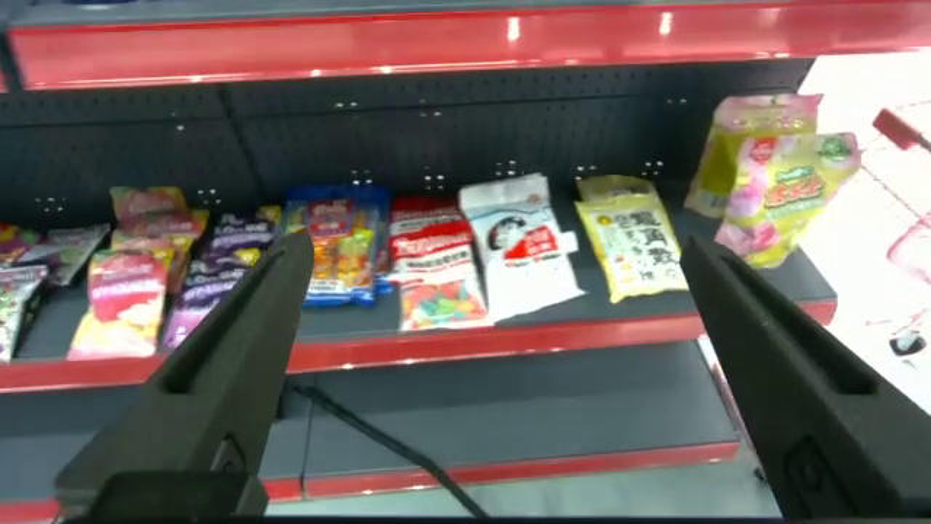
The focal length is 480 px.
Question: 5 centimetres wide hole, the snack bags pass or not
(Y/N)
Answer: N

